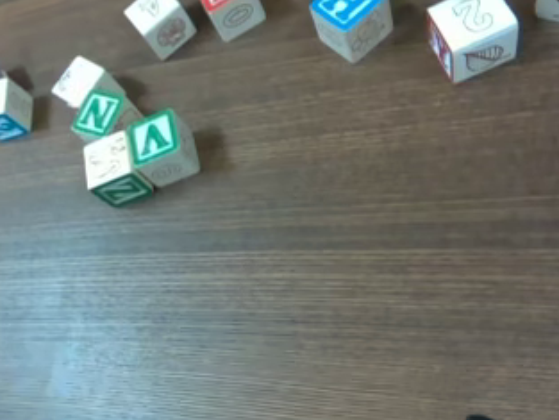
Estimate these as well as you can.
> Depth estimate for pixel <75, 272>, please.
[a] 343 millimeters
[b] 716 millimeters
a
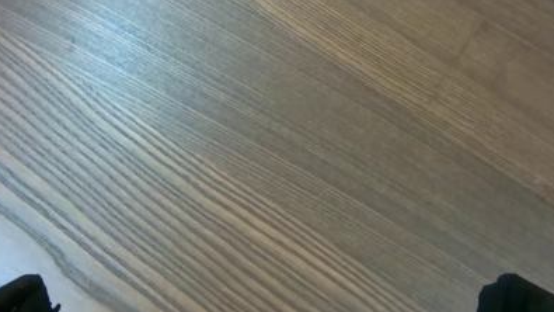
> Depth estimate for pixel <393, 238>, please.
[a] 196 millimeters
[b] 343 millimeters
b
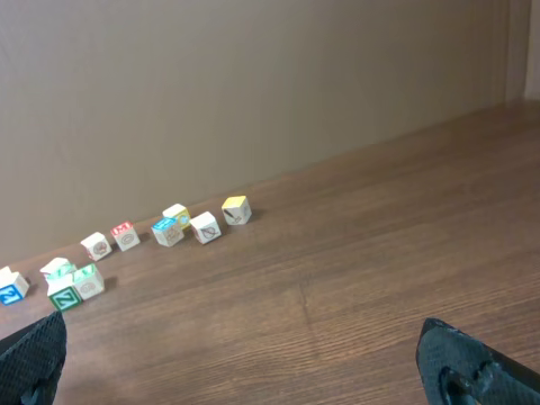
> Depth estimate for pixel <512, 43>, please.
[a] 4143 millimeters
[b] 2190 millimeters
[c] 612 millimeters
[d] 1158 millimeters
c
